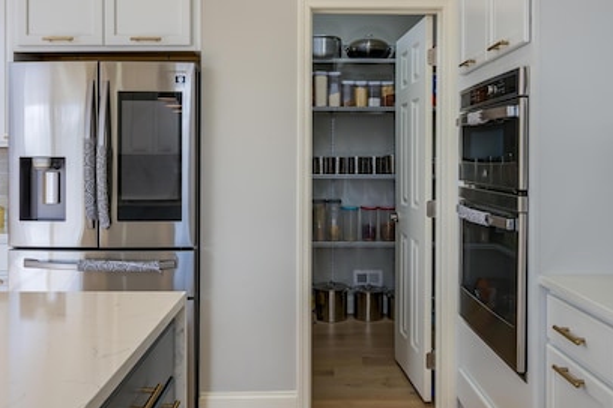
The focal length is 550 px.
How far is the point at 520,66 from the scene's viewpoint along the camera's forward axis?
1920mm

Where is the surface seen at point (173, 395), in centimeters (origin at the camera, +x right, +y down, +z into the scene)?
(-37, 53, 159)

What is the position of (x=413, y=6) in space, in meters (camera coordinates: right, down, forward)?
(0.54, -1.00, 2.73)

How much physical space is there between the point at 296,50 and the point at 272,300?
4.21 ft

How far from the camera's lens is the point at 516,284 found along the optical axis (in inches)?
76.4

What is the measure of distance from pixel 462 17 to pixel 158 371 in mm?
2131

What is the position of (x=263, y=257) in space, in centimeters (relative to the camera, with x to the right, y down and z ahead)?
(-22, 27, 284)

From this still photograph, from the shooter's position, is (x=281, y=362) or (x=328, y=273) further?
(x=328, y=273)

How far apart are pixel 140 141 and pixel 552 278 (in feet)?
6.18

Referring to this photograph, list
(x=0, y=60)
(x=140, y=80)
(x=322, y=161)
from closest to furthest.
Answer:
(x=140, y=80) → (x=0, y=60) → (x=322, y=161)

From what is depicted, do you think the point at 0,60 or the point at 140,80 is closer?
the point at 140,80

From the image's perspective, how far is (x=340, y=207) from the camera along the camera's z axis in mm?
4438

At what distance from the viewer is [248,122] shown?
279 cm

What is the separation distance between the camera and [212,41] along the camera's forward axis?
2.75 m

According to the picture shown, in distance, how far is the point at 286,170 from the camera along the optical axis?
2810 millimetres

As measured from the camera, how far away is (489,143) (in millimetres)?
2211

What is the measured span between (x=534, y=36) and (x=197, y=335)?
2.02 metres

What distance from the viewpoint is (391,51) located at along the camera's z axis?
4.31m

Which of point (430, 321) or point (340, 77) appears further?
point (340, 77)

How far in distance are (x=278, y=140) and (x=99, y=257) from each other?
3.44ft

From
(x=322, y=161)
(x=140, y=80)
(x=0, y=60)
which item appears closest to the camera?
(x=140, y=80)

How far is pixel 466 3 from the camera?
2.56 meters

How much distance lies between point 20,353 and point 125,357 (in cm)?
21
